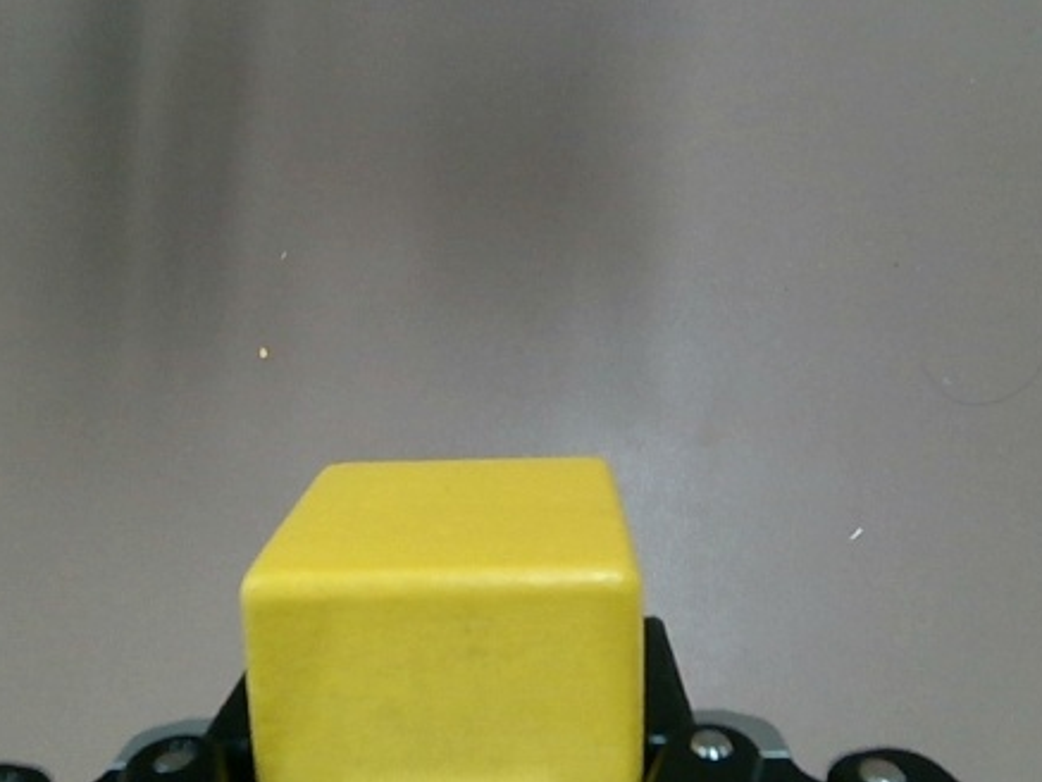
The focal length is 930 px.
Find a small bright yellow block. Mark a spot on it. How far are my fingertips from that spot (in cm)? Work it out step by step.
Where the fingertips would meet: pixel (467, 664), depth ~ 16.4 cm
Small bright yellow block: pixel (444, 628), depth ~ 11.5 cm
Ahead = object depth - fingertip depth = 11.5 - 16.4 = -4.9 cm
Right of the fingertips ~ 0.0 cm
Down from the fingertips ~ -2.2 cm
Distance = sqrt(ahead**2 + right**2 + down**2) = sqrt((-4.9)**2 + 0.0**2 + (-2.2)**2) = 5.4 cm
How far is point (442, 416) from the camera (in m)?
0.411
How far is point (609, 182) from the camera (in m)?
0.404
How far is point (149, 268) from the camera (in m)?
0.411
